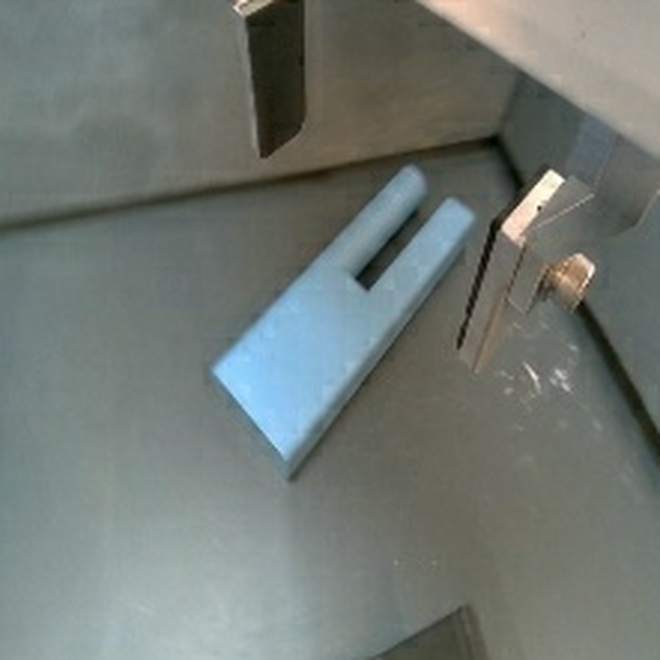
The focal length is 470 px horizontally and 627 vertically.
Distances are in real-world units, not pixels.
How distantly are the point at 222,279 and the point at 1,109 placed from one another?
13.9 centimetres

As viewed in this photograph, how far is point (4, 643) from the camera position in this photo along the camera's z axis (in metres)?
0.181

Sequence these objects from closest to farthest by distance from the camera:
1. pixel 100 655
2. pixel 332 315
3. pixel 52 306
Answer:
pixel 100 655, pixel 332 315, pixel 52 306

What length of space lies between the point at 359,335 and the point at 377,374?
23 millimetres

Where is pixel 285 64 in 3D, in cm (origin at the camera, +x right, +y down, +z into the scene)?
(-1.5, -6.6, 15.2)

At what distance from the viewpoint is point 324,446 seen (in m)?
0.220

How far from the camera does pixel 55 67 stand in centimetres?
25.6

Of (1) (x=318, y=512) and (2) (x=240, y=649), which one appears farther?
(1) (x=318, y=512)

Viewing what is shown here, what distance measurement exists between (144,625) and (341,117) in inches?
8.98

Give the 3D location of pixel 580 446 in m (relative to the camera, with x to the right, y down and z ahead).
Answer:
(0.121, 0.042, 0.223)

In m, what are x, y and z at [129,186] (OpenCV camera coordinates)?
(-0.117, -0.063, 0.274)

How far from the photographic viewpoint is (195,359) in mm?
238

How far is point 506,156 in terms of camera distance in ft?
1.016

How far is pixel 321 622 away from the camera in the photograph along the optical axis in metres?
0.187

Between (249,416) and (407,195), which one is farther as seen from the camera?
(407,195)

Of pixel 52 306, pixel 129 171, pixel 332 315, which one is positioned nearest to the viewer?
pixel 332 315

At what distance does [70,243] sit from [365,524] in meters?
0.205

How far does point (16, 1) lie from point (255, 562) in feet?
0.823

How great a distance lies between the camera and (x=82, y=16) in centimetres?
25.4

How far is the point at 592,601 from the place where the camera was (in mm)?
192

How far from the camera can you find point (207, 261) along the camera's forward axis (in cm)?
26.7

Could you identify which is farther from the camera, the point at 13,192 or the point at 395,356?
the point at 13,192

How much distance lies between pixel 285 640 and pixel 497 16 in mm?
176
